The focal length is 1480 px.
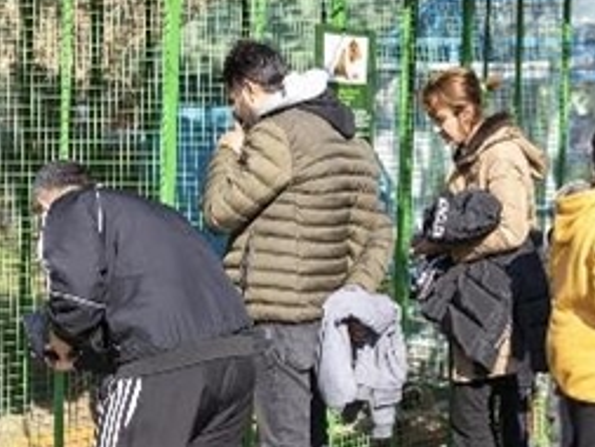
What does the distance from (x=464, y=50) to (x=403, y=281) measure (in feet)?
4.12

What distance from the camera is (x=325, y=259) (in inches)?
211

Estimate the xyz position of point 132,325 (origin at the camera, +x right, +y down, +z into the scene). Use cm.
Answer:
(-50, 31, 443)

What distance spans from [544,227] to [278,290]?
3.94 metres

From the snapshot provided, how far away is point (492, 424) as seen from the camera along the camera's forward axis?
6.43 m

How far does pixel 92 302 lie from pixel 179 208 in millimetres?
1734

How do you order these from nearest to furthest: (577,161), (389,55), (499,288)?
(499,288) → (389,55) → (577,161)

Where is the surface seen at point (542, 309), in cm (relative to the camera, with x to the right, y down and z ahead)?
(104, 37, 646)

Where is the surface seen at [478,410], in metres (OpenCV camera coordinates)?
(0.74, 0.77, 6.20)

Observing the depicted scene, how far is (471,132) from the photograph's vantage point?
21.4 ft

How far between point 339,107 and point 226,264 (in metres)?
0.71

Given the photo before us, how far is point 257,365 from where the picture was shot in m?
5.36

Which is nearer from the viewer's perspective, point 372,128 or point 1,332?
point 1,332

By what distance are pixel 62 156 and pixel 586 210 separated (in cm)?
193

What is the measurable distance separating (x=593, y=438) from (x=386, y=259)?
972 millimetres

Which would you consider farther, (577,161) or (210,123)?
(577,161)

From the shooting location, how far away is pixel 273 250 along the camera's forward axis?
5.28m

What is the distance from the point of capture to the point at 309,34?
7.13 meters

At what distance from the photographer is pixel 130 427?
443cm

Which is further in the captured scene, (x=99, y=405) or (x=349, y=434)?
(x=349, y=434)

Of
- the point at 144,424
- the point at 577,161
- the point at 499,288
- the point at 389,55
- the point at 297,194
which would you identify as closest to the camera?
the point at 144,424

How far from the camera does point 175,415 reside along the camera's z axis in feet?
14.6

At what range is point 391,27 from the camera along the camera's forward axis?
7526 mm
